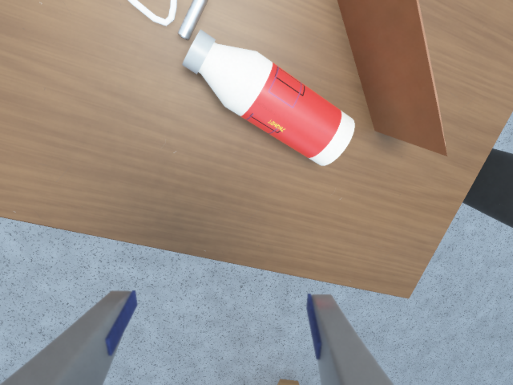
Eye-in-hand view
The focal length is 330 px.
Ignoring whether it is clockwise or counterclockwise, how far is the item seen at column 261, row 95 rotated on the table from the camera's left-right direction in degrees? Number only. 32
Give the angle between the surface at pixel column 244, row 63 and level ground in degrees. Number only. 35
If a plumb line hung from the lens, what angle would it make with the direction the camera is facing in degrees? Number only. 23
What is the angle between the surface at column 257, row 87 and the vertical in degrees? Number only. 88
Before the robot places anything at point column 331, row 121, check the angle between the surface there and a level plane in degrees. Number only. 27
